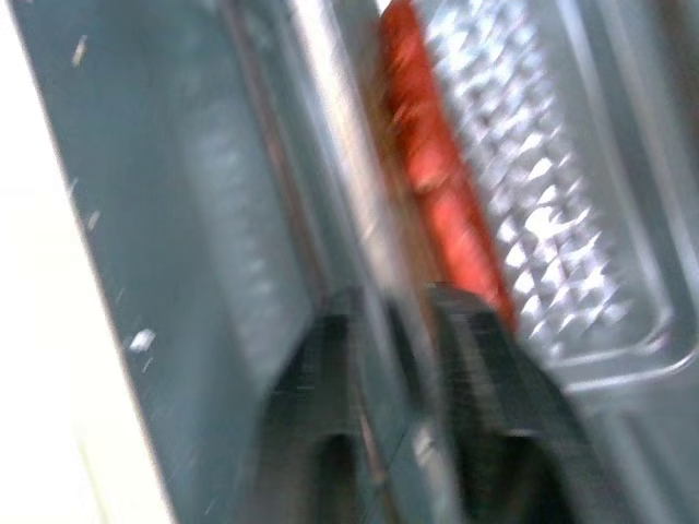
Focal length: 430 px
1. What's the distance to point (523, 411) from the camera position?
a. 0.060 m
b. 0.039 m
a
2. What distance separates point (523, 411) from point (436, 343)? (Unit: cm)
2.1 cm.
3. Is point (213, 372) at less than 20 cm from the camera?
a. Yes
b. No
a
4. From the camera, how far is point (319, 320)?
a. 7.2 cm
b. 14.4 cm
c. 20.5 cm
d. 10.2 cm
a
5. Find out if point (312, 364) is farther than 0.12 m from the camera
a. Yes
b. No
b
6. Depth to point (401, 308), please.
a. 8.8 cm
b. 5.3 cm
a
